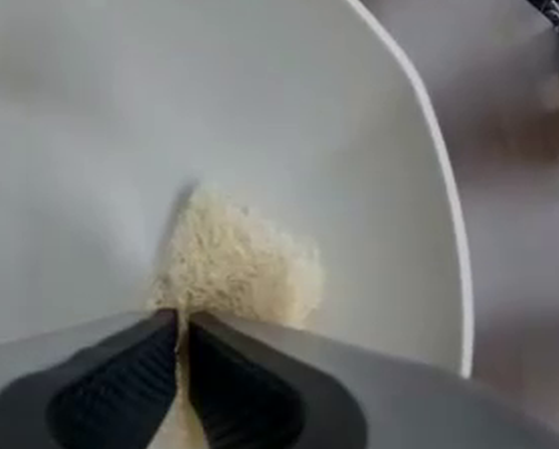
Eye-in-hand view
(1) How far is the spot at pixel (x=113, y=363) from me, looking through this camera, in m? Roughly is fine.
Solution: approx. 0.07 m
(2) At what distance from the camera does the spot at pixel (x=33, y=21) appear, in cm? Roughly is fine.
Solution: approx. 8 cm
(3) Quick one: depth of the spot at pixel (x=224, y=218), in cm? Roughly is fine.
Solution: approx. 13 cm
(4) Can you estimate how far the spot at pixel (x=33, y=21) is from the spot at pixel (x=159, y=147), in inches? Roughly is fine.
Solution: approx. 3 in
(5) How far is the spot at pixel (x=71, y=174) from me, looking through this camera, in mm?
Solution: approx. 113 mm
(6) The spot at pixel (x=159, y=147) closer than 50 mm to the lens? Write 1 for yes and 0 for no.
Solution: 0
